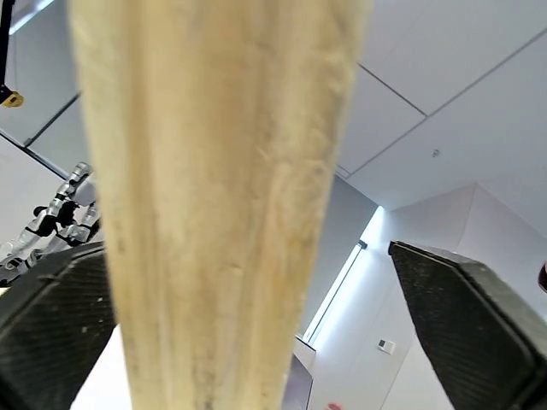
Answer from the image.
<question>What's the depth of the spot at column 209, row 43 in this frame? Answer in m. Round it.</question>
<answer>0.05</answer>
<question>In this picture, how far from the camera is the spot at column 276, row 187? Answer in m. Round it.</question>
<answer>0.06</answer>
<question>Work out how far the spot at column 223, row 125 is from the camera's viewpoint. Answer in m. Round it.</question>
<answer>0.05</answer>
